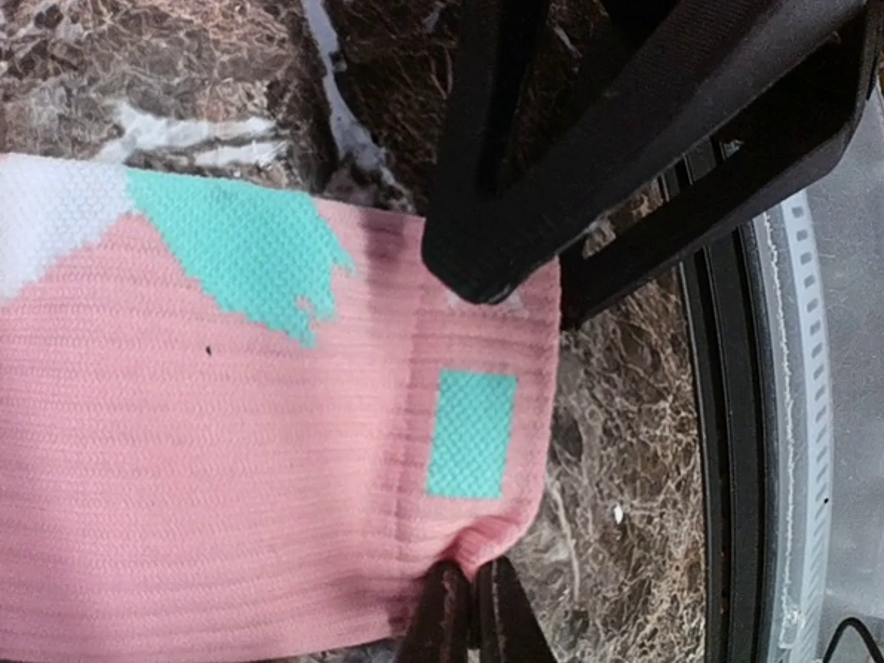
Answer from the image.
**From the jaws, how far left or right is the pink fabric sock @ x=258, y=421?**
About 1.4in left.

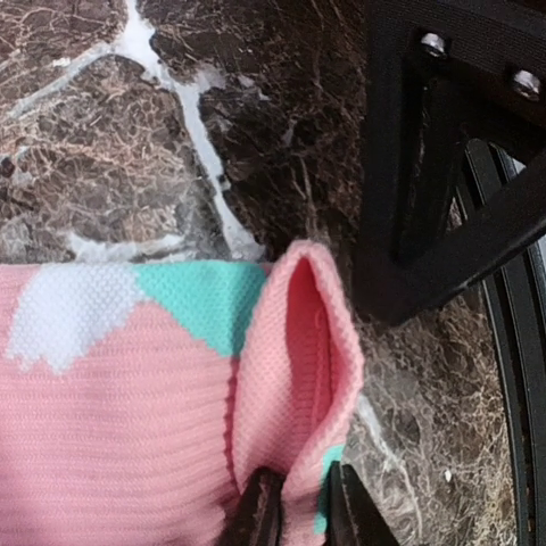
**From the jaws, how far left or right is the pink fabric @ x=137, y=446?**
About 1.4in left.

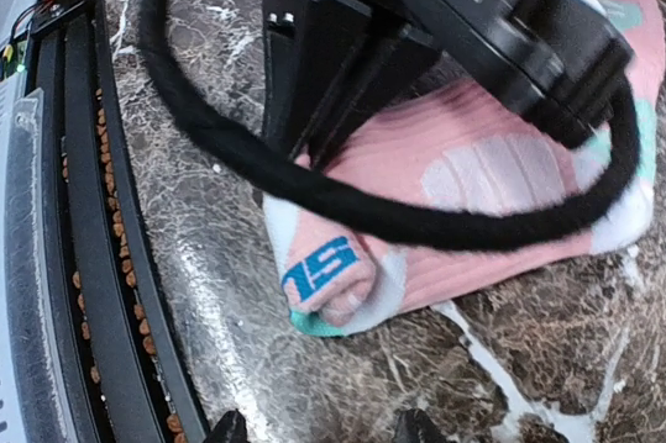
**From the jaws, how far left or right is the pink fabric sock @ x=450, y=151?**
About 2.0in right.

